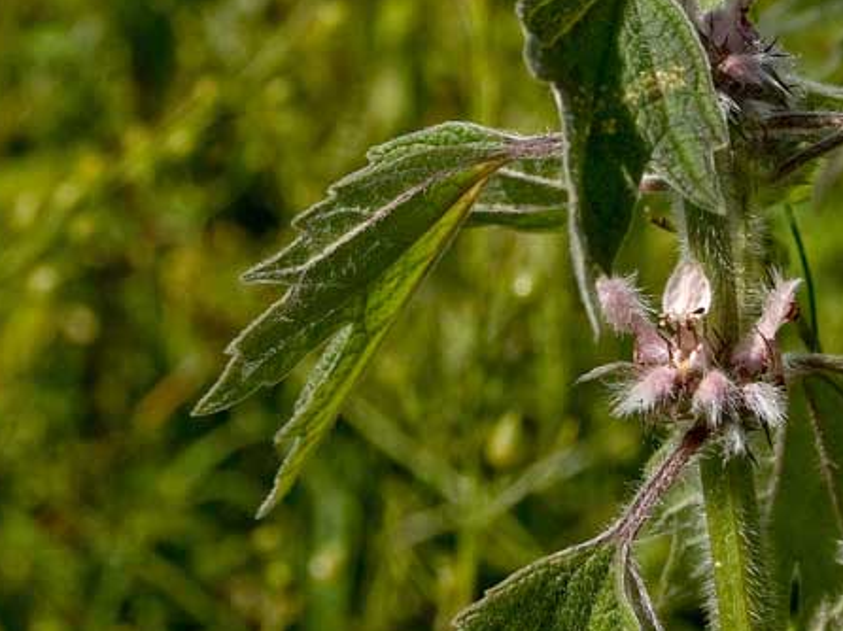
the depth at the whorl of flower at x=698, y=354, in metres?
Close to 0.313 m.
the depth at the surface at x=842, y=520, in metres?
Close to 0.332 m.
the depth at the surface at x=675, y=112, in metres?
Close to 0.276 m.
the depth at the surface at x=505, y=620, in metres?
Close to 0.303 m.
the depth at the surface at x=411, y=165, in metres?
Close to 0.300 m.
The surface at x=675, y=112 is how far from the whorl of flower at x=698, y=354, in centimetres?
That's roughly 4.5 cm.
